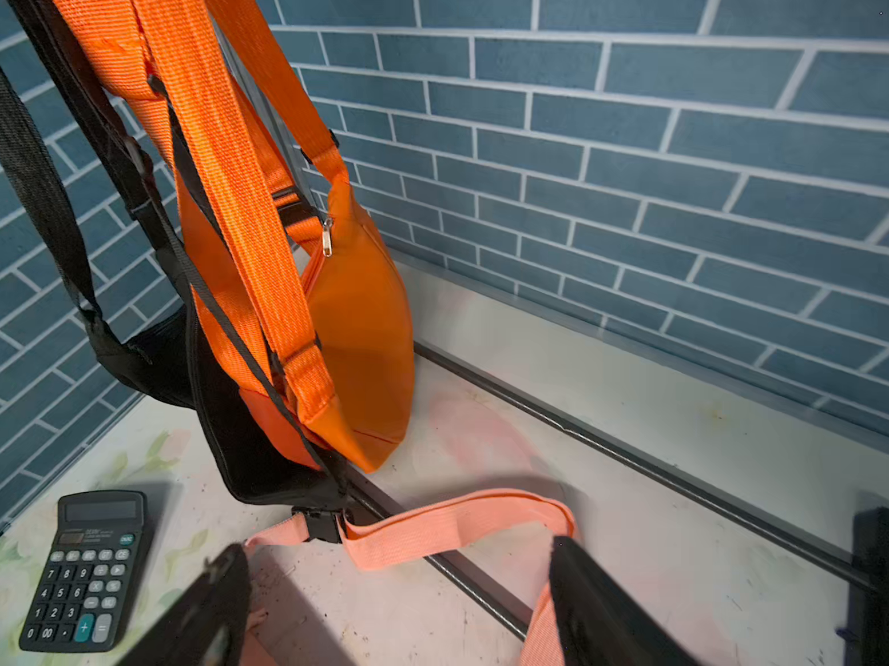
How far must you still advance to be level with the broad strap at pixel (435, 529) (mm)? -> 190 mm
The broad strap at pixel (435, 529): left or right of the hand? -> Right
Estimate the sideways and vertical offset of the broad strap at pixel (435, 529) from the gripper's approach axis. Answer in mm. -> 42 mm to the right, then 230 mm down
